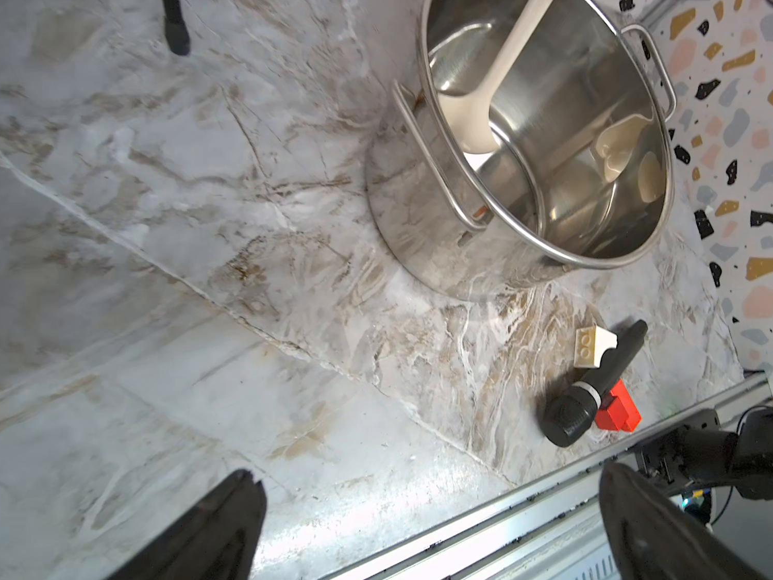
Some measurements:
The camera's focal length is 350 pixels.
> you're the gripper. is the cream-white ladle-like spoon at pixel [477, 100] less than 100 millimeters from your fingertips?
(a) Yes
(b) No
(b) No
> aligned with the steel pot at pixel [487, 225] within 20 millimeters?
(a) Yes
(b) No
(b) No
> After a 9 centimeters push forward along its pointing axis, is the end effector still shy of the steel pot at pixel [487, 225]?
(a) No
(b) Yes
(b) Yes
